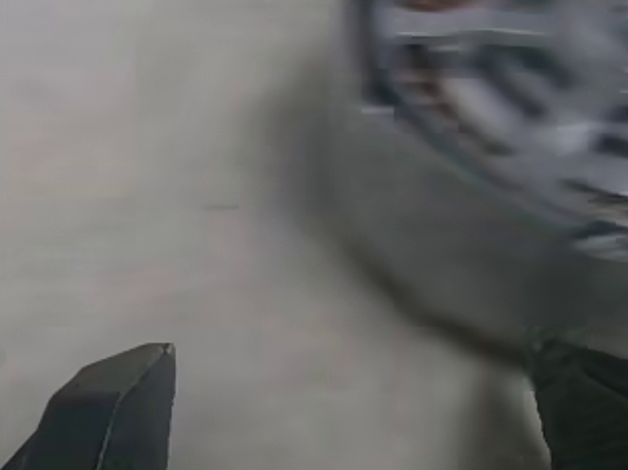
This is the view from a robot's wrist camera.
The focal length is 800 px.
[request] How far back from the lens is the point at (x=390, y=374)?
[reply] 10.6 cm
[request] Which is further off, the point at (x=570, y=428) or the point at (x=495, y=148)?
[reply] the point at (x=495, y=148)
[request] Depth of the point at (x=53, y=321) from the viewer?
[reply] 11.0 cm
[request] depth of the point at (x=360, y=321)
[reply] 11.0 cm
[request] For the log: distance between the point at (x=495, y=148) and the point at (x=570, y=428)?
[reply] 3.9 cm
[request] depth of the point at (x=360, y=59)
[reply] 12.5 cm
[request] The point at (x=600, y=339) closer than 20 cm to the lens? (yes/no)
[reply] yes
